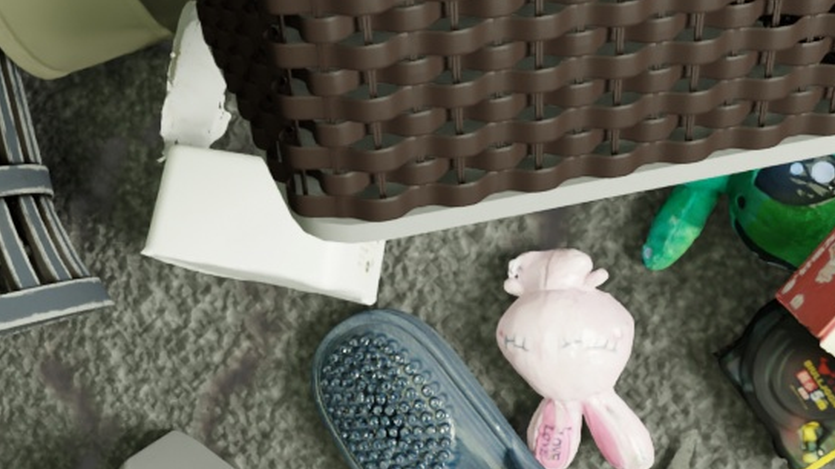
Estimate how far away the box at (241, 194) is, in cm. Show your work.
Opposite edges: (193, 3), (147, 256)
True size ≈ 12.4 cm
Size in pixels = √((193 − 147)² + (256 − 3)²) = 257 px
Focal length ≈ 1410 px
Depth = focal length × true size / size in pixels = 1410 × 12.4 / 257 = 68.0 cm
